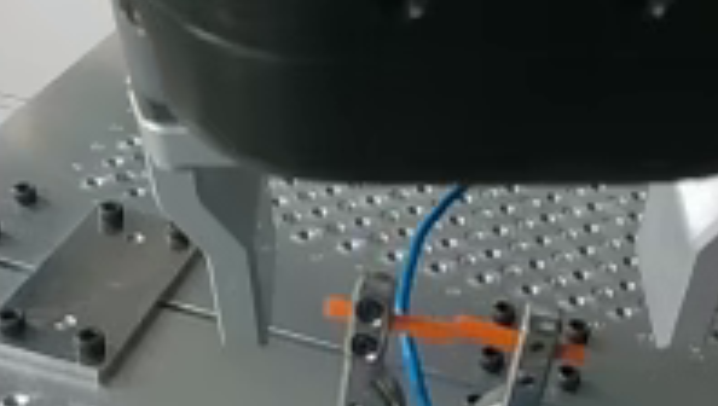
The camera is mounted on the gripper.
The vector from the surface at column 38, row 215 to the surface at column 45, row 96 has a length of 4 inches.
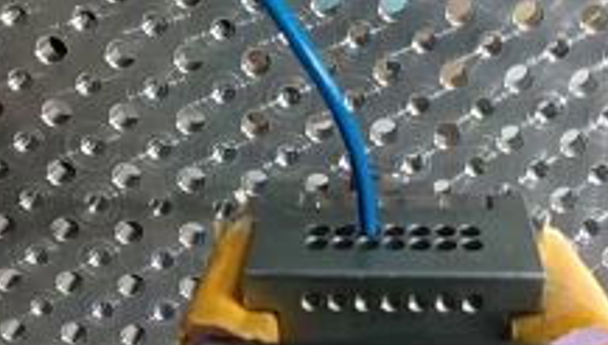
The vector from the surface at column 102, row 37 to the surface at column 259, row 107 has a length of 2 inches.
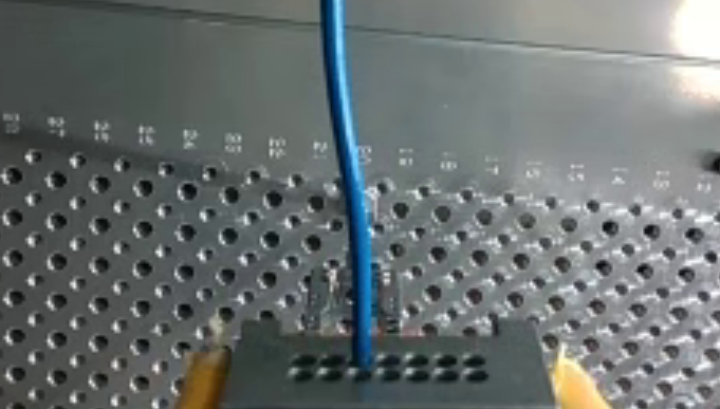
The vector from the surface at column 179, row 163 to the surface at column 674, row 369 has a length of 10 inches.
